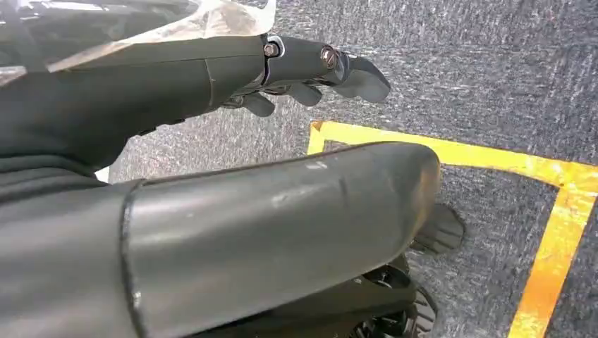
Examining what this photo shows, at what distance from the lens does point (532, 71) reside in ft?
1.612

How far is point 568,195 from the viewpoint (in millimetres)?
470

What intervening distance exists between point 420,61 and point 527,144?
0.793ft

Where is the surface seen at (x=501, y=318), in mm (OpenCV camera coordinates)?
(348, 261, 527)

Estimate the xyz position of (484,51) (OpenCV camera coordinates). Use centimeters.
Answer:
(31.8, -21.2, 53.0)

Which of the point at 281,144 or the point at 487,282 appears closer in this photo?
the point at 487,282

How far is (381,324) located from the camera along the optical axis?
0.774 feet

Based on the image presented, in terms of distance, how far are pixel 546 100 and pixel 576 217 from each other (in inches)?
7.50

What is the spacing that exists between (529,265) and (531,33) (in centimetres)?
38.6

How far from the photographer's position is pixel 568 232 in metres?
0.472

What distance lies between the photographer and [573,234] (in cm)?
46.8

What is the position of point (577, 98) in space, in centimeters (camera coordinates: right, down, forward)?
(42.2, -11.2, 46.2)

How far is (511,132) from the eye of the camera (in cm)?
51.1

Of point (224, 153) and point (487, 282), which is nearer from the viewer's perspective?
point (487, 282)

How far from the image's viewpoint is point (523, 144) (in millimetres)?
502

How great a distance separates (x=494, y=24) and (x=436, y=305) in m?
0.528

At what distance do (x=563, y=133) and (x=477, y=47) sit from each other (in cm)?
20.2

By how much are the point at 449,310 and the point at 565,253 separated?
0.718 feet

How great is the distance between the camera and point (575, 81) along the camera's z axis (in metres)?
0.462

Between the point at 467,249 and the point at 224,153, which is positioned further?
the point at 224,153

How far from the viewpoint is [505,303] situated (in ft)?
1.717
